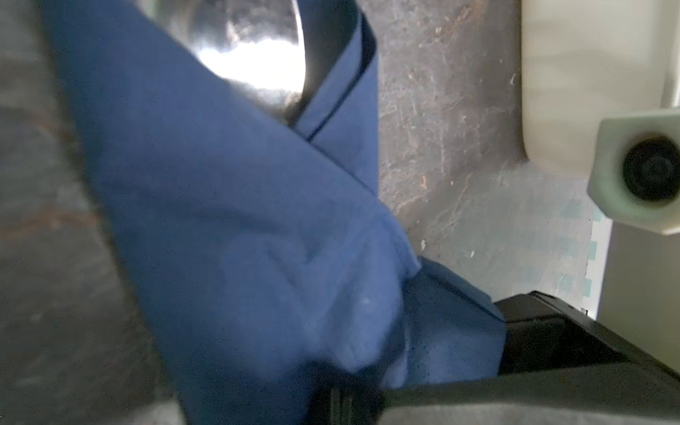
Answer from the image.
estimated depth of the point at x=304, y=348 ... 78 millimetres
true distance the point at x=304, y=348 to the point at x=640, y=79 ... 178 millimetres
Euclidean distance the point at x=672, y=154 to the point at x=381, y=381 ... 104 millimetres
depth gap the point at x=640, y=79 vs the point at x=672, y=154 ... 52 millimetres
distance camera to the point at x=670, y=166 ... 95 millimetres
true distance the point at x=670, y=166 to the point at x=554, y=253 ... 251 millimetres
